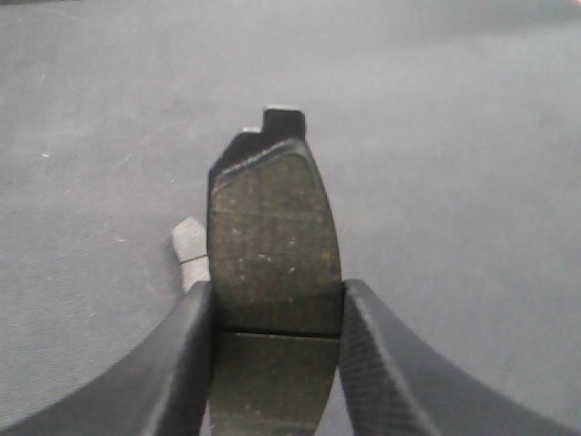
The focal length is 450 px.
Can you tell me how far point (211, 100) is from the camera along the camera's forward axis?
1.874ft

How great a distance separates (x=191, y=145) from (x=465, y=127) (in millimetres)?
324

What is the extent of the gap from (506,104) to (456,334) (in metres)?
0.352

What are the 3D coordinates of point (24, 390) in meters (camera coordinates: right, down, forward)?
(-0.178, 0.135, 0.317)

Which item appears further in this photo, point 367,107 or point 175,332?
point 367,107

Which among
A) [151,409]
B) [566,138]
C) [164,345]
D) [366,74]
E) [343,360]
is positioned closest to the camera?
[151,409]

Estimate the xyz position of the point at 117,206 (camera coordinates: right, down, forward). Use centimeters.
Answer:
(-15.6, 0.8, 43.7)

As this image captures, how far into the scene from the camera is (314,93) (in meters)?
0.588

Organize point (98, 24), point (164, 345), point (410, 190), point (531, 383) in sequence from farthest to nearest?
point (98, 24) > point (410, 190) > point (531, 383) > point (164, 345)

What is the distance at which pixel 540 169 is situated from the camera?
48.7 cm

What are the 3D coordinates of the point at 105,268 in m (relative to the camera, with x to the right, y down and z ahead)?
(-0.148, 0.060, 0.387)

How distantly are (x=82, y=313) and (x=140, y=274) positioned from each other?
0.052 metres

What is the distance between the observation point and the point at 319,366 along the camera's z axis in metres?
0.120

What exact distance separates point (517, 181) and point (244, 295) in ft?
1.450

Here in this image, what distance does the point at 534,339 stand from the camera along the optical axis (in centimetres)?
34.8

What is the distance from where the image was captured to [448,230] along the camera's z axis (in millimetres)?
424

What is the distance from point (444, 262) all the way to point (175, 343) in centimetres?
35.2

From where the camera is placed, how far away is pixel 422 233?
42.0 cm

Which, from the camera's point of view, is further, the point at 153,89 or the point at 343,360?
the point at 153,89

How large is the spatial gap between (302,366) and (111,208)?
358 mm

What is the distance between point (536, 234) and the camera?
1.383ft

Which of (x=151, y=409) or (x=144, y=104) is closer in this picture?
(x=151, y=409)

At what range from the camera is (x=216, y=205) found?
0.382ft
